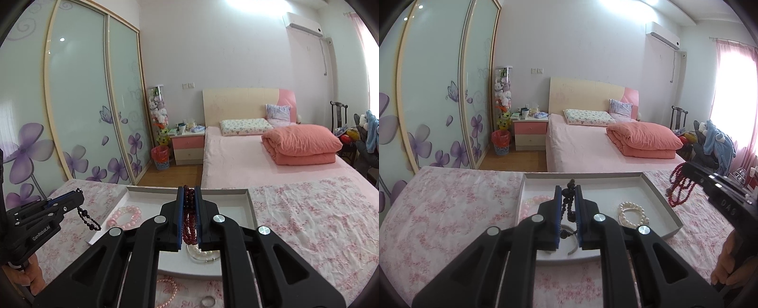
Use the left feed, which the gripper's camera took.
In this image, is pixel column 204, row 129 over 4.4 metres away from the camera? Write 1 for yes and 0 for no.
0
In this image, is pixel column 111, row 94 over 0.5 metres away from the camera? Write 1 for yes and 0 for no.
1
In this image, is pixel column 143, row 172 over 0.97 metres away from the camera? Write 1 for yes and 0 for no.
1
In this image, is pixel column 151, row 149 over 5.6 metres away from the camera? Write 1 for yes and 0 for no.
0
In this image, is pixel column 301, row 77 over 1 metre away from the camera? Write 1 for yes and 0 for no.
1
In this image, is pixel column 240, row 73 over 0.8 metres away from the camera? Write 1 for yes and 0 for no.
1
